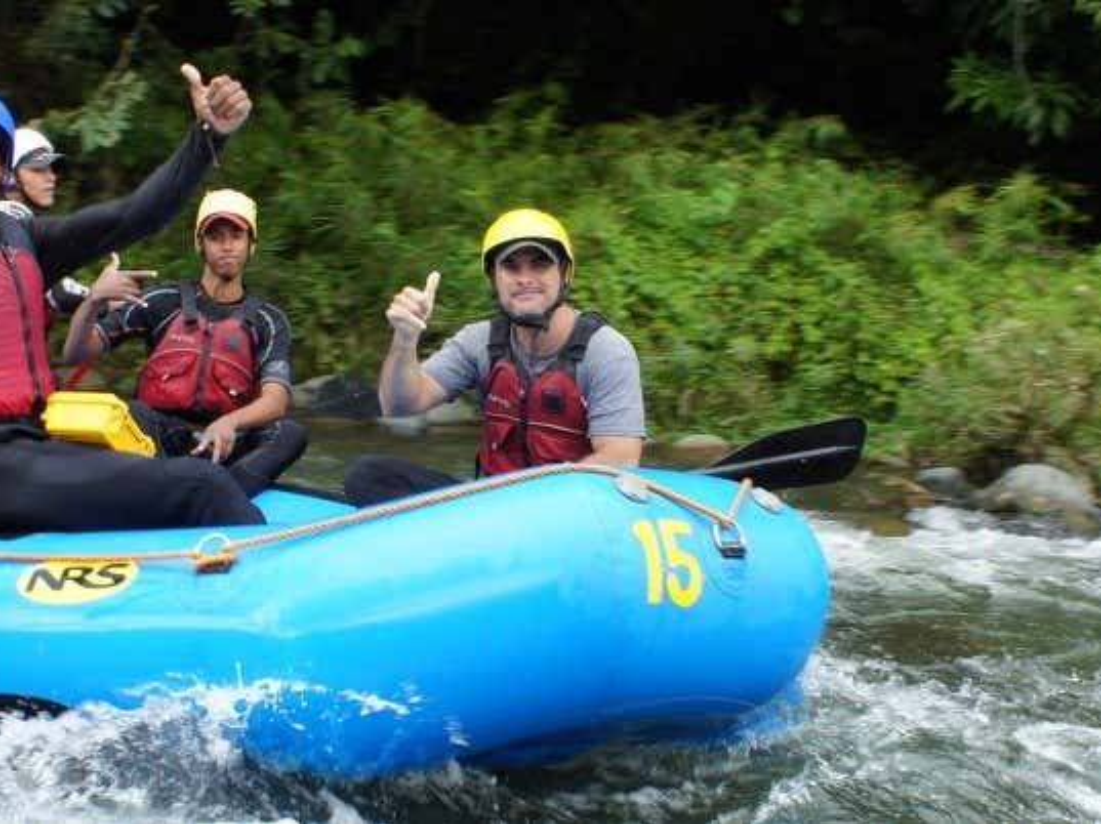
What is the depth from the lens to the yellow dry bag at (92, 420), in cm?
441.4
